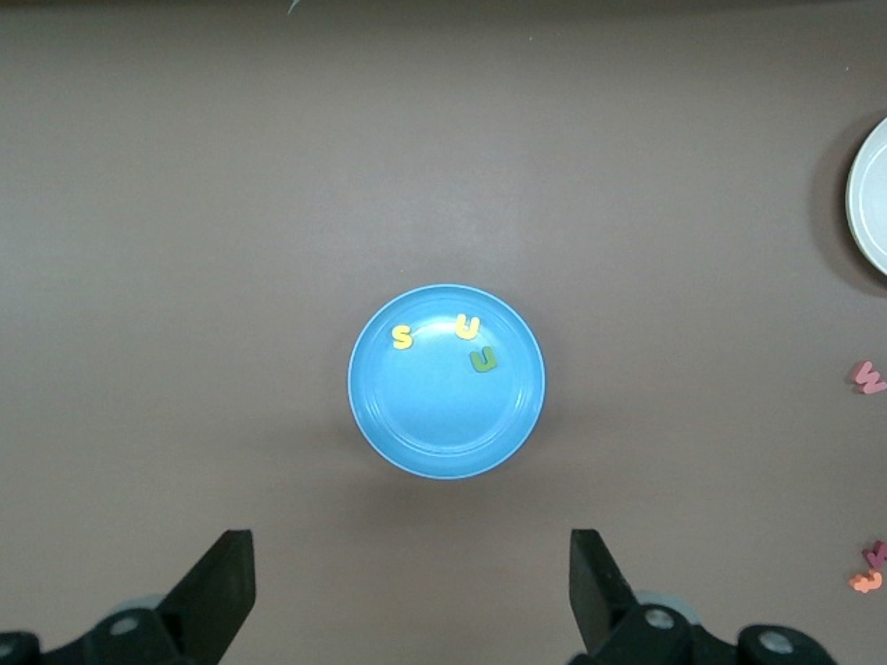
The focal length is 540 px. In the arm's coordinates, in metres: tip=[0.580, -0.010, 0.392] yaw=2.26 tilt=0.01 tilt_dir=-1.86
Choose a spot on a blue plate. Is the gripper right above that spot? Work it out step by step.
Blue plate: pixel (445, 402)
Spot straight below the gripper: (440, 368)
Error right in the picture ≈ 0.005 m
Error up in the picture ≈ -0.036 m
Picture right, in the arm's axes = (cos(yaw), sin(yaw)) = (cos(2.26), sin(2.26)) = (-0.636, 0.772)
Picture up, in the arm's axes = (-sin(yaw), cos(yaw)) = (-0.772, -0.636)
Move = error right * picture right + error up * picture up = 0.005 * (-0.636, 0.772) + (-0.036) * (-0.772, -0.636) = (0.025, 0.027) m
New position = tip + move = (0.580, -0.010) + (0.025, 0.027) = (0.605, 0.017) m
Distance to move = sqrt(0.025^2 + 0.027^2) = 0.037 m
Lined up (within 0.02 m)? 0.037 >= 0.02, so no
